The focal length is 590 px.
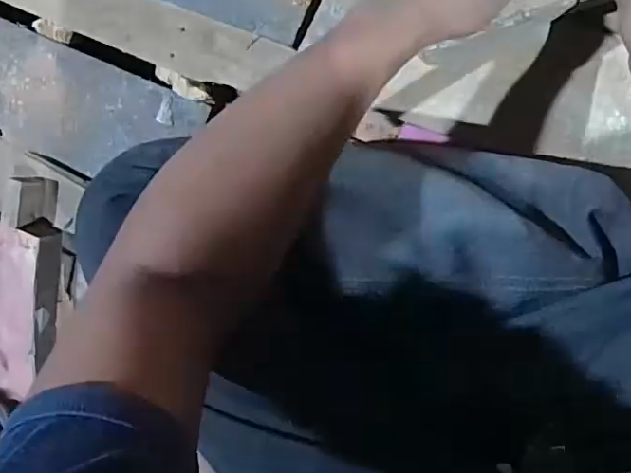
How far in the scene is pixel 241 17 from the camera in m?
0.57

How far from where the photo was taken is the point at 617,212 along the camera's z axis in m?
0.39

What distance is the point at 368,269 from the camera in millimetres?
401

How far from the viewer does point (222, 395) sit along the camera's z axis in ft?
1.29

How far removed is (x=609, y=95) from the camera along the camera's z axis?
496 mm

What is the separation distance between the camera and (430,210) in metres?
0.41

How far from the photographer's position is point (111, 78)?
2.092 feet
